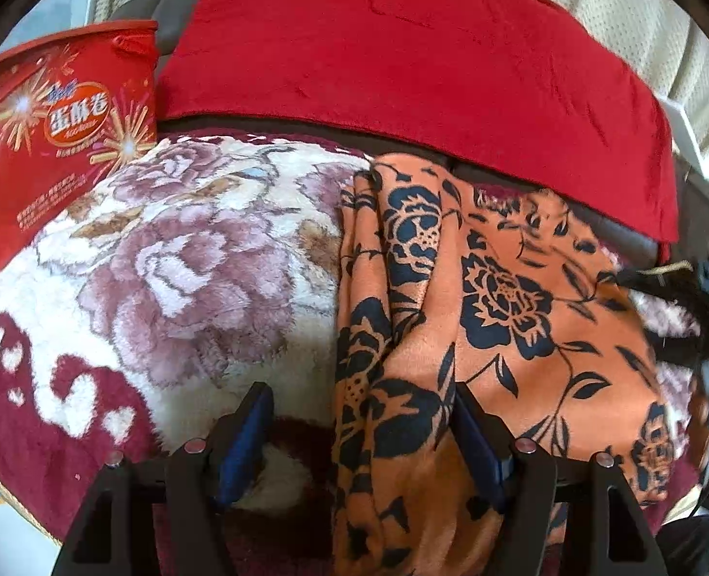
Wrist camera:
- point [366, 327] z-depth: 4.8 inches
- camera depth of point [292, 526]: 3.4 inches
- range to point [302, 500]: 3.7 inches
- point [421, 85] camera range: 15.2 inches
